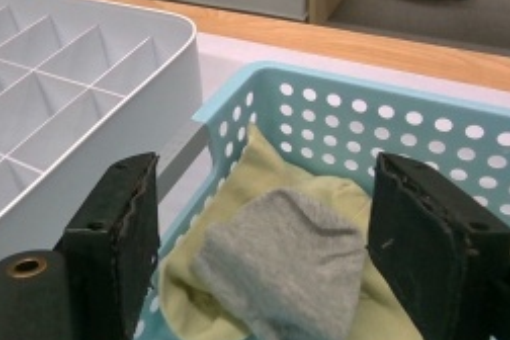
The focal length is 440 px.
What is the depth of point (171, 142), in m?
0.225
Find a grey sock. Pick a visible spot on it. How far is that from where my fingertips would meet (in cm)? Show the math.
Where the fingertips would meet: at (262, 183), depth ≈ 11.2 cm
Grey sock: at (278, 264), depth ≈ 20.6 cm
Ahead = object depth - fingertip depth = 20.6 - 11.2 = 9.4 cm
Right of the fingertips ≈ 1.5 cm
Down from the fingertips ≈ 4.3 cm
Straight-line distance = √(ahead² + right² + down²) = √(9.4² + 1.5² + 4.3²) = 10.4 cm
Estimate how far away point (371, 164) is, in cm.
27.1
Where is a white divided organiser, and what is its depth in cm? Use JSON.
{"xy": [37, 81], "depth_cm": 35.0}
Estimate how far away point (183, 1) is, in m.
1.735
